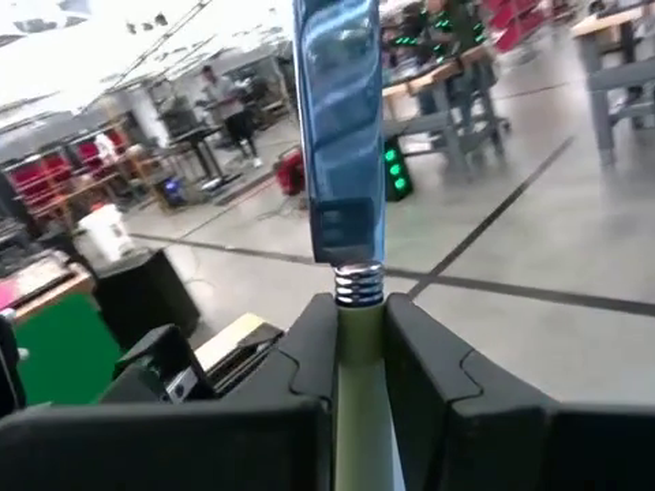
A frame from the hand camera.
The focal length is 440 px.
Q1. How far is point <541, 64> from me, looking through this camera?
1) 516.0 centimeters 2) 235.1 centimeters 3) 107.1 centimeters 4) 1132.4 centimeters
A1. 1)

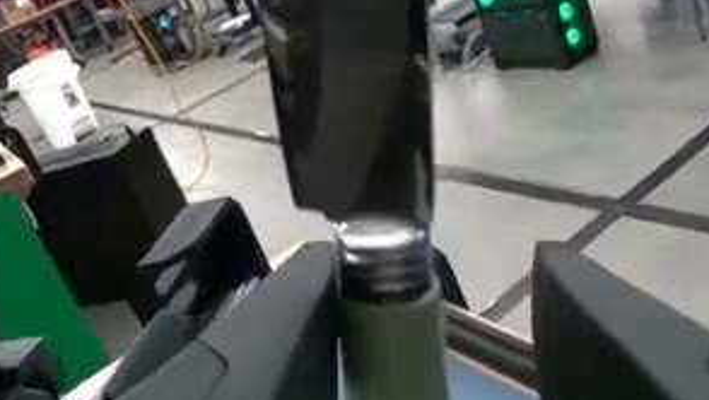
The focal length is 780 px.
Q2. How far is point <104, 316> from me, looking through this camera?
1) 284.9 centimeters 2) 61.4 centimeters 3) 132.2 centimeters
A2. 1)

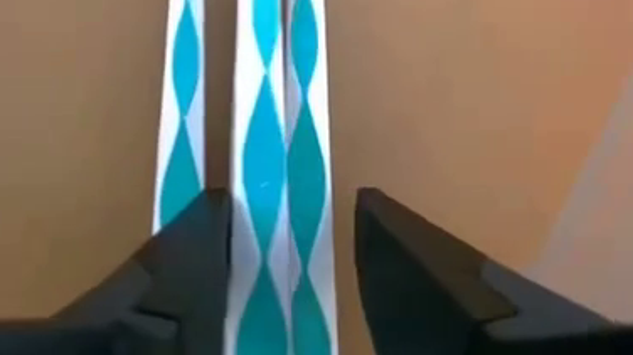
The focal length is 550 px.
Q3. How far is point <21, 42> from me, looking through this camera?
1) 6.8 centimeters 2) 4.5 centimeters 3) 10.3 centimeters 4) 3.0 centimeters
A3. 3)

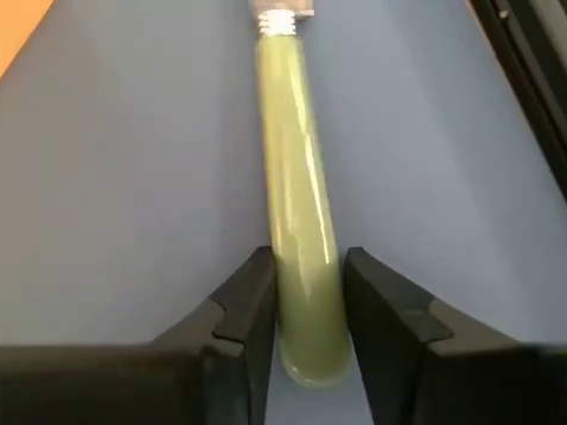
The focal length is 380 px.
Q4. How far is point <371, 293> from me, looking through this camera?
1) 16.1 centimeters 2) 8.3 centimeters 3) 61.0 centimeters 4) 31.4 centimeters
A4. 2)

